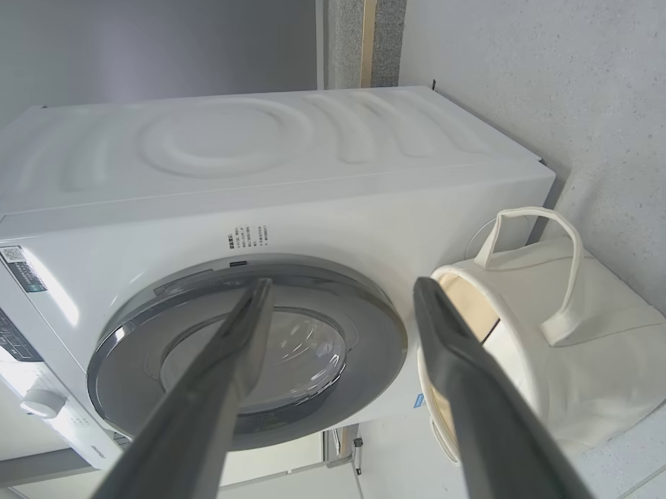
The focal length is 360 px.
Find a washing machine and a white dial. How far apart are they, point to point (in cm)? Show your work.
Washing machine: pixel (83, 248), depth ≈ 39.0 cm
White dial: pixel (42, 402), depth ≈ 54.0 cm
Gap across the image ≈ 30.6 cm
Depth gap = 54.0 − 39.0 = 15.0 cm
Distance = √(gap across the image² + depth gap²) = √(30.6² + 15.0²) = 34.1 cm
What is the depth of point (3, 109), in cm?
101.4
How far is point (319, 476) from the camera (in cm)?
174.1
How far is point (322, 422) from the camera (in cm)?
70.5
